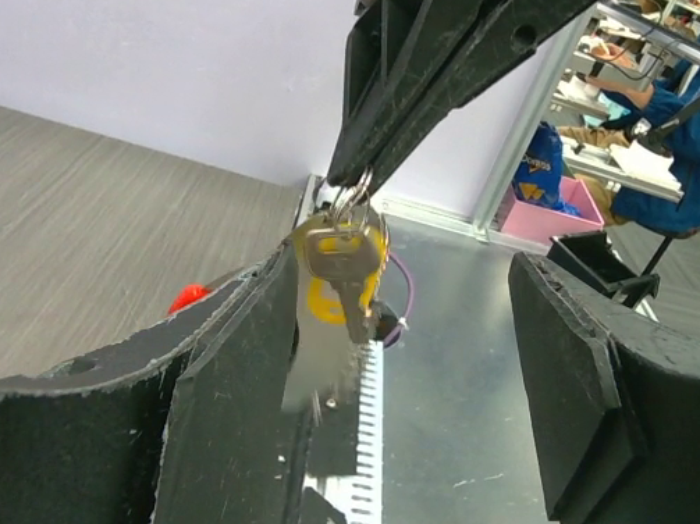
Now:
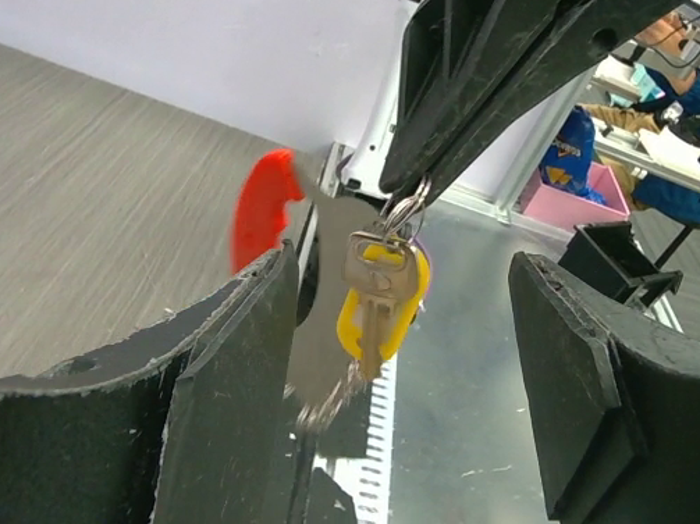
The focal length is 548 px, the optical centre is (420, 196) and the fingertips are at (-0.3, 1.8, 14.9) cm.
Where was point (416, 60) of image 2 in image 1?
[359, 64]
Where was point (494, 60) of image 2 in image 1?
[425, 58]
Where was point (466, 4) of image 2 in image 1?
[405, 14]
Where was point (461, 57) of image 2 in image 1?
[397, 58]
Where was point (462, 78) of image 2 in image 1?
[396, 76]
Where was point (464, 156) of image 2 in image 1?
[403, 147]
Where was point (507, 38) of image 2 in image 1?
[435, 37]
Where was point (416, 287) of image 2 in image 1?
[375, 265]
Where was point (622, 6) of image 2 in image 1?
[537, 4]
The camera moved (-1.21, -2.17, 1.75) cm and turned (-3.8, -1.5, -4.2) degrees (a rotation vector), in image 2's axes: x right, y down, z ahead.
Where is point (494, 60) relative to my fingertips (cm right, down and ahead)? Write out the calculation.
Same point in image 1: (425, 58)
Lens distortion: small
Corrected for the turn = (425, 58) rotated by (3.8, 1.5, 4.2) degrees = (451, 20)
Shift in x = 451 - 494 = -43 px
Pixels from centre = 451 - 420 = 31 px
Depth = (focal length * move right - pixels from centre * move ahead) / shift = (548 * (-1.21) - 31 * 1.75) / (-43) = (-663.08 - 54.25) / (-43) = -717.33 / (-43) = 16.7 cm
Right of the camera = (x - centre x) * depth / focal length = (494 - 420) * 16.7 / 548 = 2.3 cm
Down from the camera = (y - centre y) * depth / focal length = (60 - 196) * 16.7 / 548 = -4.1 cm
From the fingertips = (right, down, depth) - fingertips = (2.3, -4.1, 16.7) - (-0.3, 1.8, 14.9) = (2.6, -5.9, 1.8) cm
Between the fingers? no
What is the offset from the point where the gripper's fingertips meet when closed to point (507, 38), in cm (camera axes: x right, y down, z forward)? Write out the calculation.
Same point in image 1: (435, 37)
Lens distortion: small
Corrected for the turn = (435, 37) rotated by (3.8, 1.5, 4.2) degrees = (463, -1)
Shift in x = 463 - 507 = -44 px
Pixels from centre = 463 - 420 = 43 px
Depth = (focal length * move right - pixels from centre * move ahead) / shift = (548 * (-1.21) - 43 * 1.75) / (-44) = (-663.08 - 75.25) / (-44) = -738.33 / (-44) = 16.8 cm
Right of the camera = (x - centre x) * depth / focal length = (507 - 420) * 16.8 / 548 = 2.7 cm
Down from the camera = (y - centre y) * depth / focal length = (38 - 196) * 16.8 / 548 = -4.8 cm
From the fingertips = (right, down, depth) - fingertips = (2.7, -4.8, 16.8) - (-0.3, 1.8, 14.9) = (3.0, -6.6, 1.9) cm
Between the fingers? no
